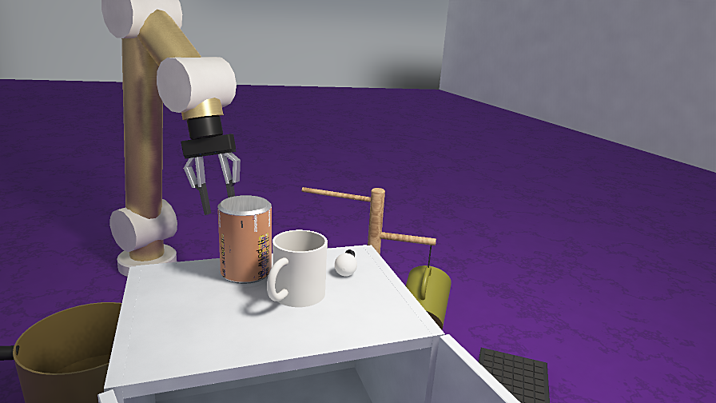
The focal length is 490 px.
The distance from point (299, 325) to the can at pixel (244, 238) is 5.7 inches.
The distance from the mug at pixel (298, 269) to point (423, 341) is 7.1 inches.
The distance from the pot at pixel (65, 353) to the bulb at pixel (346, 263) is 22.6 inches.
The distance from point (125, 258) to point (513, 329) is 37.8 inches.
